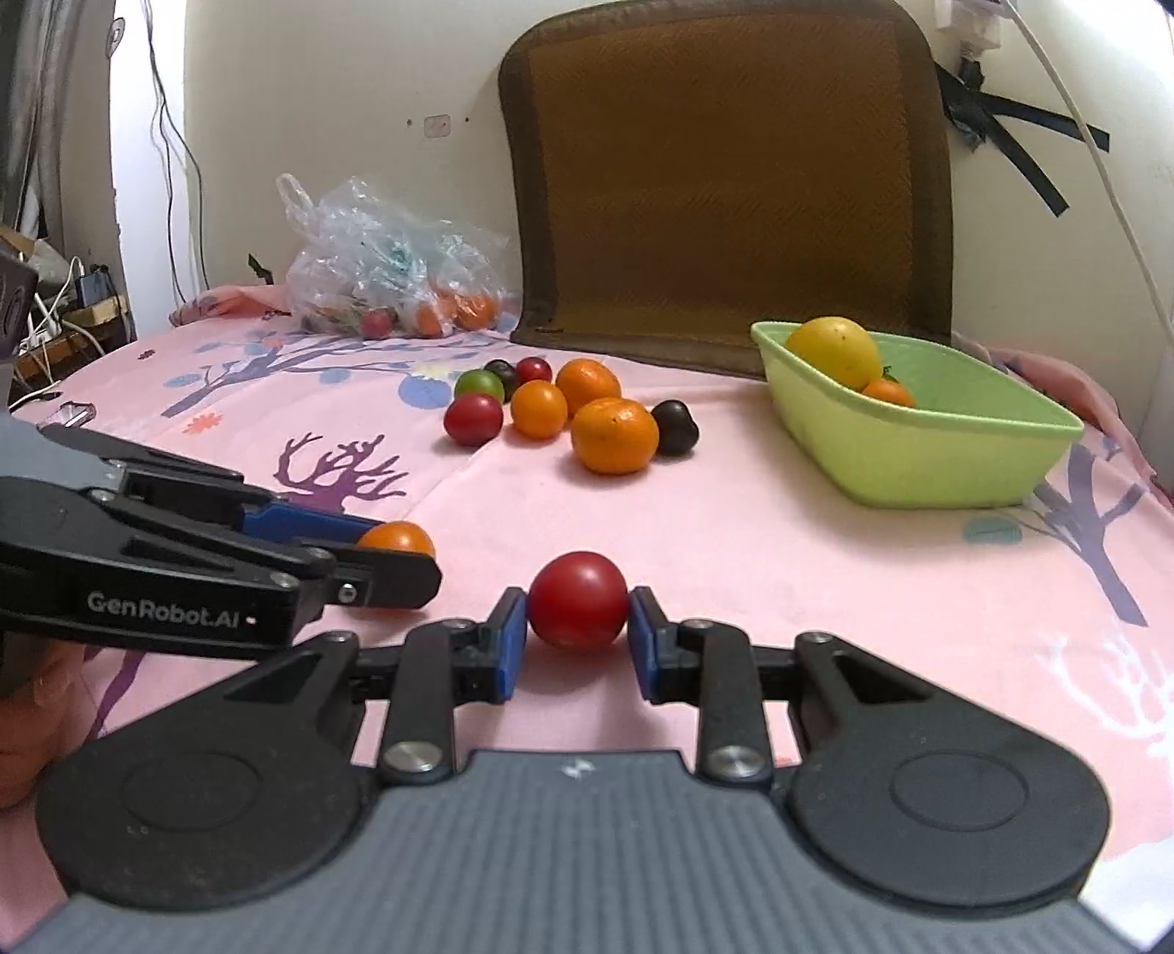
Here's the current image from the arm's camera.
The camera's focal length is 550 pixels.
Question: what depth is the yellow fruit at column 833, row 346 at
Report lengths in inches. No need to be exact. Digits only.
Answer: 11

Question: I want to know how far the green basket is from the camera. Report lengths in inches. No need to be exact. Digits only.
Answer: 8

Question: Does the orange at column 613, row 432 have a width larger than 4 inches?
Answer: Nope

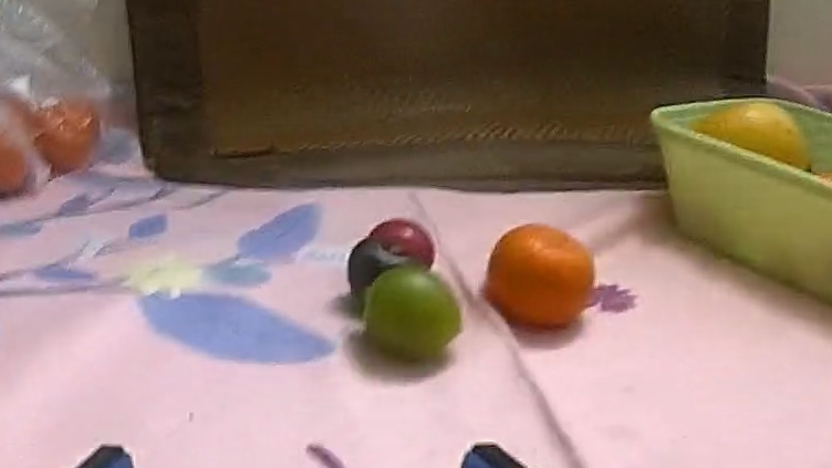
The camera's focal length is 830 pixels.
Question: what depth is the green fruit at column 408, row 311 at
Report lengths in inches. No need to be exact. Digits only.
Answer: 10

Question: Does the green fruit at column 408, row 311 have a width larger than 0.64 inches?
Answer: Yep

